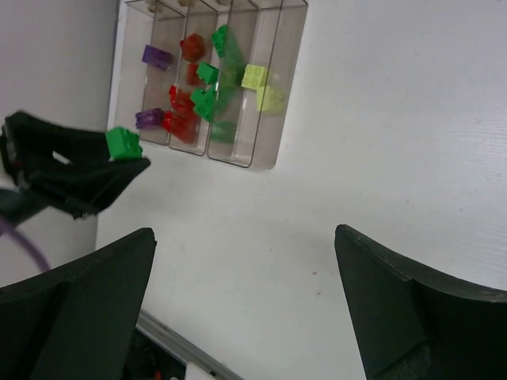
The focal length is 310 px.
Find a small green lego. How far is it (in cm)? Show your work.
Position in the image: (123, 146)
Edge pixels: (122, 127), (125, 158)
Apparent size = √((125 - 122)² + (158 - 127)²) = 31 px
Real size ≈ 3.3 cm
Distance = focal length · real size / apparent size = 310 · 3.3 / 31 = 33.0 cm
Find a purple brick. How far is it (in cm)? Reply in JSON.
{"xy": [159, 58], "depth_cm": 52.5}
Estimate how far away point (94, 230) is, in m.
0.818
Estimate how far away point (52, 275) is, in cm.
9.0
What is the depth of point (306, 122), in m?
0.412
